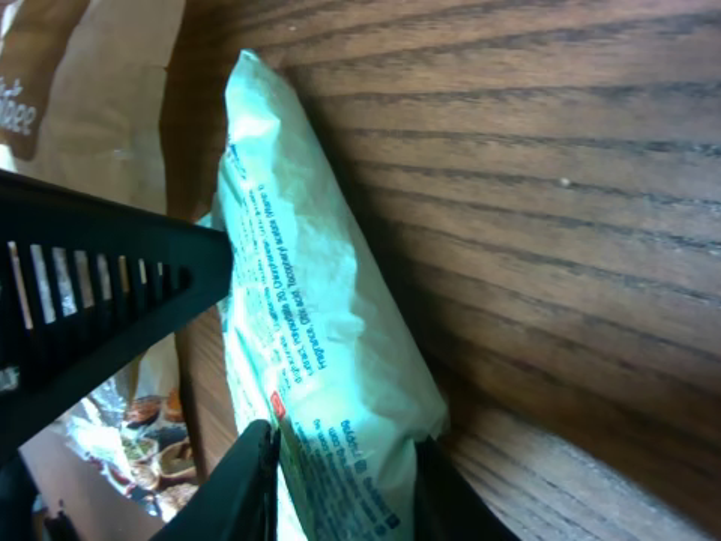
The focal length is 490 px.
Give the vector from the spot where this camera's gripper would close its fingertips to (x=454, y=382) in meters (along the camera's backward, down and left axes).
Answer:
(-0.015, -0.009, -0.023)

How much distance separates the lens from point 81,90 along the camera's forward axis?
149 millimetres

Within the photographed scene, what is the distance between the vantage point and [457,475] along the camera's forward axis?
71mm

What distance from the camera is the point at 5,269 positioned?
98mm

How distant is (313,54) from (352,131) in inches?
0.92

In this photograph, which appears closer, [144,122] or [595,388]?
[595,388]

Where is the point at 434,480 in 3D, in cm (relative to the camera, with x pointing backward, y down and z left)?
(-7.0, 3.0, -1.1)

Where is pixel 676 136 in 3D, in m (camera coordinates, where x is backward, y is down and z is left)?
(-0.073, -0.020, -0.047)

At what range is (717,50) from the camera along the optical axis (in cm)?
6.8

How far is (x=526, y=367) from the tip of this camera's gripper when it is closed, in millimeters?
38

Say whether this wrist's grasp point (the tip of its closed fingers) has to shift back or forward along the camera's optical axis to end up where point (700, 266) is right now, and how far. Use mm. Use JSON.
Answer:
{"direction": "back", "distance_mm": 21}

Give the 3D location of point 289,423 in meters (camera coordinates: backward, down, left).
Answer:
(-0.095, 0.030, 0.014)

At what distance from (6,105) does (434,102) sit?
0.16 meters

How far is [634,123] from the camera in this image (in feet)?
0.25

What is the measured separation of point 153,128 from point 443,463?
0.13 metres

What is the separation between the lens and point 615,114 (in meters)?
0.08

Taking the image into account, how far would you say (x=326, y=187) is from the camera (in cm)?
10.4

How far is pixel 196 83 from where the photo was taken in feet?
0.53

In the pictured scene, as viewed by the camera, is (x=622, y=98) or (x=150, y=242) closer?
(x=622, y=98)

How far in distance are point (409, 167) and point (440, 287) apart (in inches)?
1.08

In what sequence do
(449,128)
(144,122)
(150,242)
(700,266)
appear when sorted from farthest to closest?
(144,122)
(150,242)
(449,128)
(700,266)

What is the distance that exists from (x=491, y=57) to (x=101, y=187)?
4.96 inches

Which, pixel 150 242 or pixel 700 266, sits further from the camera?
pixel 150 242

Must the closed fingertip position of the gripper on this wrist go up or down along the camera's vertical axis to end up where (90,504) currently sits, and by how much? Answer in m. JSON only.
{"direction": "down", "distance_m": 0.153}

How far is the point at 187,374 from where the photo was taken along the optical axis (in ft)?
0.68

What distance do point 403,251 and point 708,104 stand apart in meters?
0.06

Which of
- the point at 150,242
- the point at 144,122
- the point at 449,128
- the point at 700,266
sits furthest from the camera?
the point at 144,122
